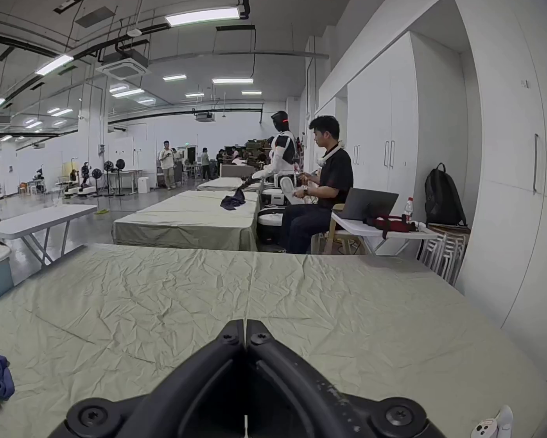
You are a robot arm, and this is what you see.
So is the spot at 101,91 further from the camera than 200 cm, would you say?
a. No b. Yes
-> b
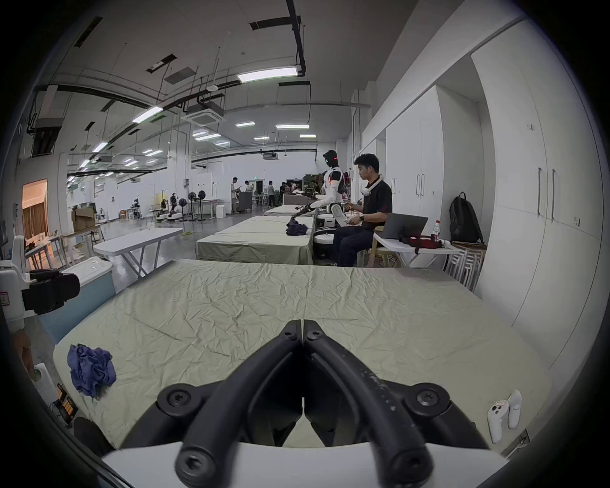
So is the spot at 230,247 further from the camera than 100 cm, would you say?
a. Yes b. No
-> a
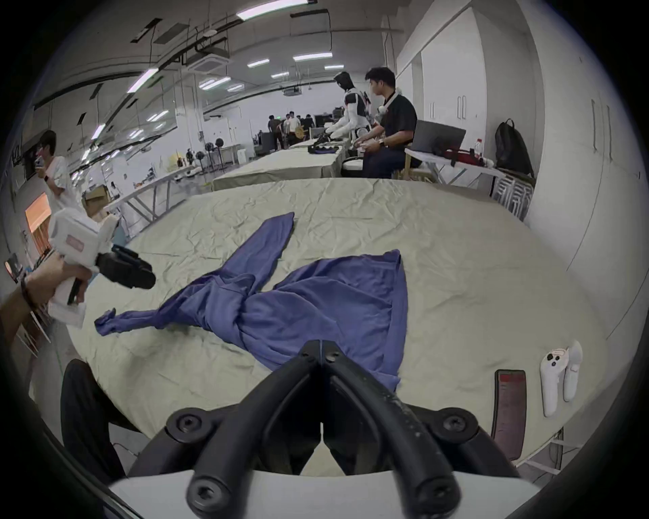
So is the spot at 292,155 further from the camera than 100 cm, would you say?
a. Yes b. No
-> a
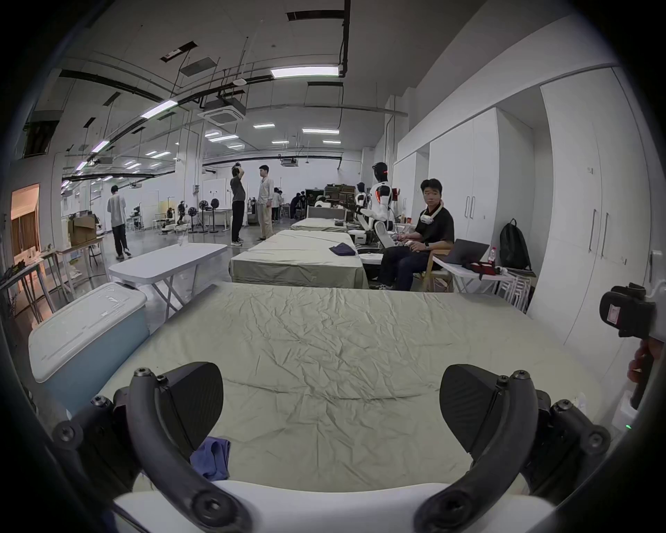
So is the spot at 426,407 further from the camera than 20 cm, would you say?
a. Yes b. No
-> a
